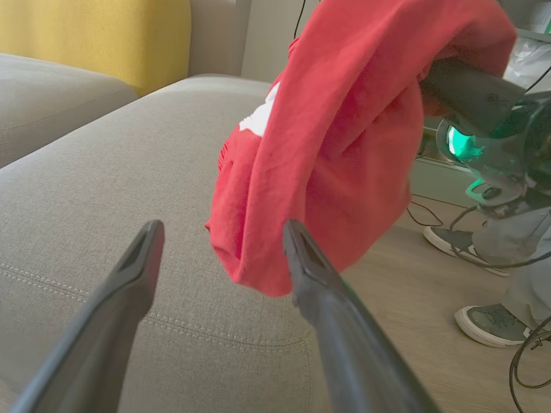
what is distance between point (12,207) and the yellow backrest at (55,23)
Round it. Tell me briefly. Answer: Approximately 95cm.
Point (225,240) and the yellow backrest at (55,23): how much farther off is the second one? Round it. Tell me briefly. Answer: Looks like 75cm.
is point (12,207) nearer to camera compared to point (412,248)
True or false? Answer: true
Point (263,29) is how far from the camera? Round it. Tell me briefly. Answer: Approximately 126cm.
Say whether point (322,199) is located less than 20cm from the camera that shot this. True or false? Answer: true
